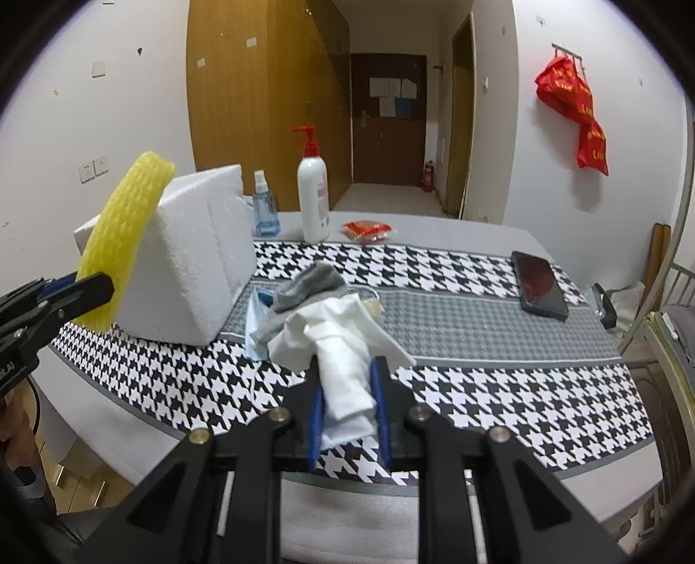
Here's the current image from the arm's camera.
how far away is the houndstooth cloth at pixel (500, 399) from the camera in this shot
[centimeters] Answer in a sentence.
The distance from the camera to the houndstooth cloth at pixel (500, 399) is 20.2 centimeters.
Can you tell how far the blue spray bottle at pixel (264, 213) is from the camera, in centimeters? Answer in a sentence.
Along the camera's viewing axis, the blue spray bottle at pixel (264, 213) is 46.7 centimeters out.
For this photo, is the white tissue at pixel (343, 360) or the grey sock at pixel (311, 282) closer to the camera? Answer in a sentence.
Comparing how far the white tissue at pixel (343, 360) and the grey sock at pixel (311, 282) are from the camera, the nearer is the white tissue.
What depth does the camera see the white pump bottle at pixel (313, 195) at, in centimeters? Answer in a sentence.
The white pump bottle at pixel (313, 195) appears at a camera distance of 40.2 centimeters.
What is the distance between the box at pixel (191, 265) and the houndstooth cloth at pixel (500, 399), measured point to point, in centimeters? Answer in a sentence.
The 3D distance between the box at pixel (191, 265) and the houndstooth cloth at pixel (500, 399) comes to 31.4 centimeters.
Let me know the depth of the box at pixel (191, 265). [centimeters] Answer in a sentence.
The range from the camera to the box at pixel (191, 265) is 22.0 centimeters.
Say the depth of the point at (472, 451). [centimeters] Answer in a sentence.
Measured from the camera, the point at (472, 451) is 6.2 centimeters away.
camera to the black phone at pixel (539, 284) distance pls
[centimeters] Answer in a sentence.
The range from the camera to the black phone at pixel (539, 284) is 32.3 centimeters.
